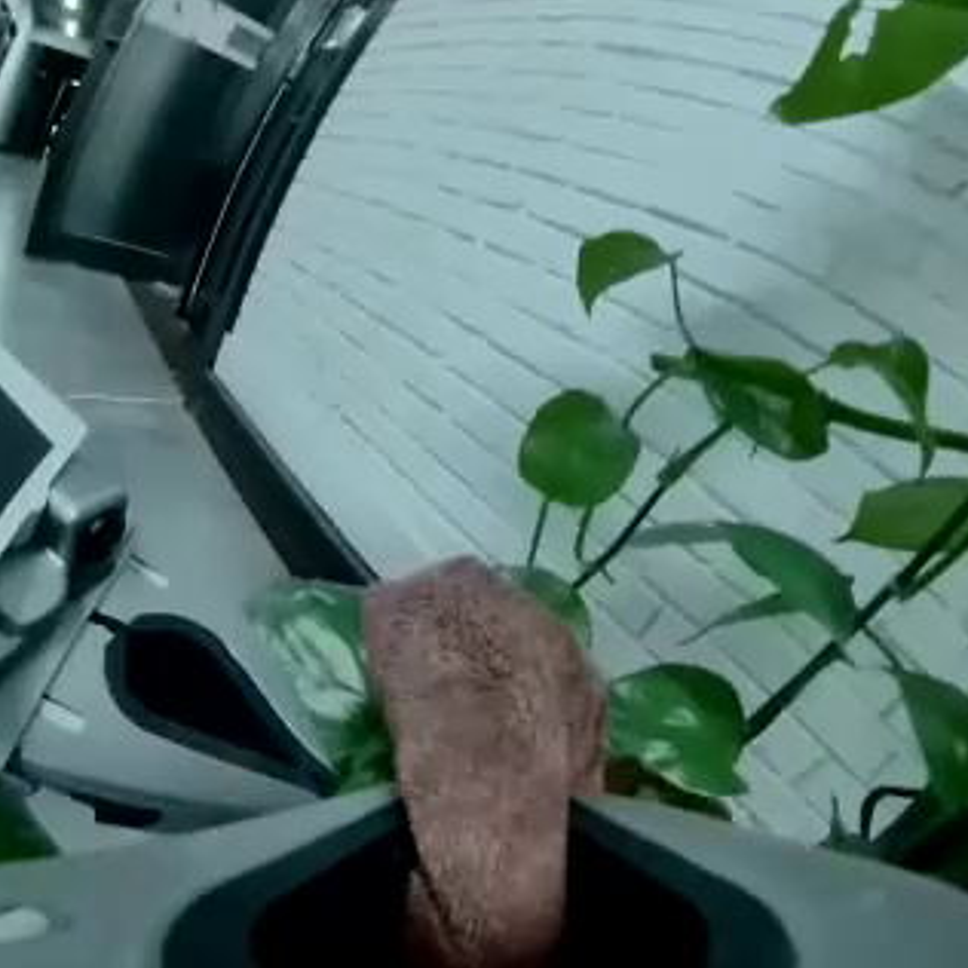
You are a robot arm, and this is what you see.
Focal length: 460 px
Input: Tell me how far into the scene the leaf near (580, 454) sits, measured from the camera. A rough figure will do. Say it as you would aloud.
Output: seven inches
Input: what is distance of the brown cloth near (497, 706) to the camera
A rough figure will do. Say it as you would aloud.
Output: three inches
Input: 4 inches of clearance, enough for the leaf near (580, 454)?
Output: yep
